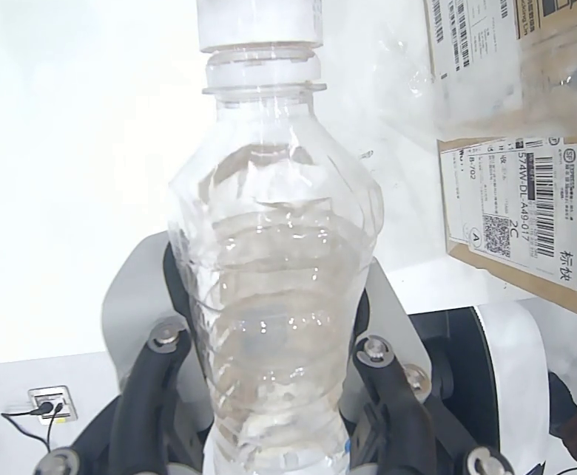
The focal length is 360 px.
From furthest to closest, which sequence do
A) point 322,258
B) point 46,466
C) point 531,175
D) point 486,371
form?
point 486,371, point 531,175, point 322,258, point 46,466

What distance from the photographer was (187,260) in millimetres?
100

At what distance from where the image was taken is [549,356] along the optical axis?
1.08 m

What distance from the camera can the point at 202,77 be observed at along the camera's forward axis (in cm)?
28.3

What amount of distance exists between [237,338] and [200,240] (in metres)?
0.03

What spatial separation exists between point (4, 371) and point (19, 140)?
38.05 inches

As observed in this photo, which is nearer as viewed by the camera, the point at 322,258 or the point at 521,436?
the point at 322,258

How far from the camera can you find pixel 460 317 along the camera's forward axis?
0.69 metres

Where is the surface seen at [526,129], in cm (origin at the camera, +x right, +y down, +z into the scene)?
(13.0, -5.9, 19.8)

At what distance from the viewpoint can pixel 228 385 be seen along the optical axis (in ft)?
0.35

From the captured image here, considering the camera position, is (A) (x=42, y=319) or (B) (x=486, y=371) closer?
(A) (x=42, y=319)

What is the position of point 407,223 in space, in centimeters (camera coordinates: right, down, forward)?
(10.6, -1.2, 32.0)

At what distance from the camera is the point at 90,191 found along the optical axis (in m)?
0.29

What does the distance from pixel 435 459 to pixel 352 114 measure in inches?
10.77

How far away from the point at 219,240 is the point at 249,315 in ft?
0.07

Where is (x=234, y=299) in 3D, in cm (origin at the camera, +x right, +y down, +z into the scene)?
(-1.5, 1.7, 9.7)

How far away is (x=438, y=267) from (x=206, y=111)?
24.6 centimetres

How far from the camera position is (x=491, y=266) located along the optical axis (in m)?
0.26

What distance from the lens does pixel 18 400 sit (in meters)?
0.93

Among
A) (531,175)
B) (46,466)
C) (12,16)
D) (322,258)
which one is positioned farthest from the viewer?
(12,16)

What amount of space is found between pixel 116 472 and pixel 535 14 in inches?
9.46

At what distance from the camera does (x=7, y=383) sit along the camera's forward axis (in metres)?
0.91
